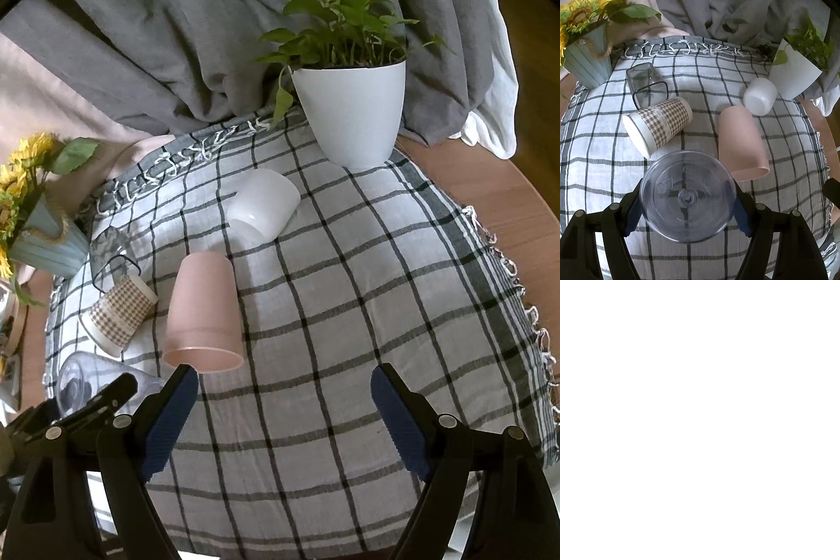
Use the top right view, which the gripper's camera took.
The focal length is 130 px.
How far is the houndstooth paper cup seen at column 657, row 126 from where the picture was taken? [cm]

16.1

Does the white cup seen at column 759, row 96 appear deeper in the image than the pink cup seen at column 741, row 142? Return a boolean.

True

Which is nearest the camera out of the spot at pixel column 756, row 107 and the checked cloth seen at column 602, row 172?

checked cloth seen at column 602, row 172

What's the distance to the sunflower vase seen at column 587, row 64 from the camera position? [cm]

17.8

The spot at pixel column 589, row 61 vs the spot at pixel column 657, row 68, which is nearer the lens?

spot at pixel column 589, row 61

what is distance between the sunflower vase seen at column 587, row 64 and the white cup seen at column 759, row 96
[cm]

37.3

